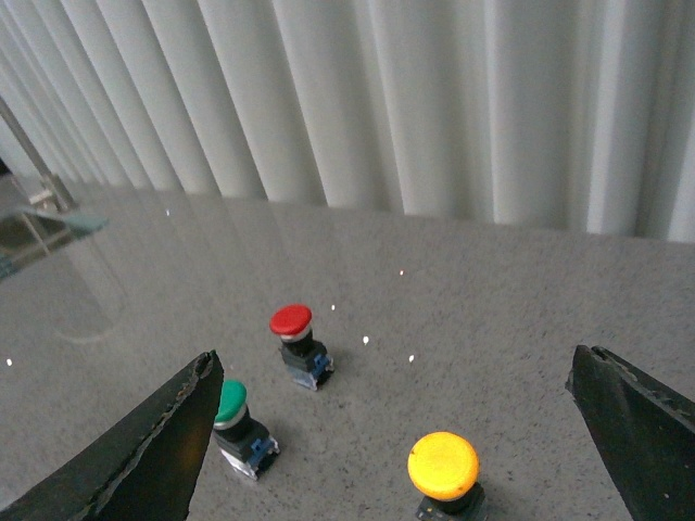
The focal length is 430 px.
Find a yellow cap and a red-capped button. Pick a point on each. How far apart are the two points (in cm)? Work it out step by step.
Yellow cap: at (442, 460), depth ≈ 23.5 cm
Red-capped button: at (288, 322), depth ≈ 36.7 cm
Gap in the image plane ≈ 11.7 cm
Depth gap = 36.7 − 23.5 = 13.2 cm
Distance = √(gap in the image plane² + depth gap²) = √(11.7² + 13.2²) = 17.6 cm
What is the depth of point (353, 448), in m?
0.340
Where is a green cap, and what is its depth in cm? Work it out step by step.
Location: (232, 398)
Edges: (227, 421), (236, 382)
Span in the image = √((236 − 227)² + (421 − 382)²) = 40 px
Actual span ≈ 2.8 cm
Depth = focal length × actual span / span in the image = 430 × 2.8 / 40 = 30.1 cm
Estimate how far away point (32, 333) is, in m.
0.613
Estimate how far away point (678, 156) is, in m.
0.451
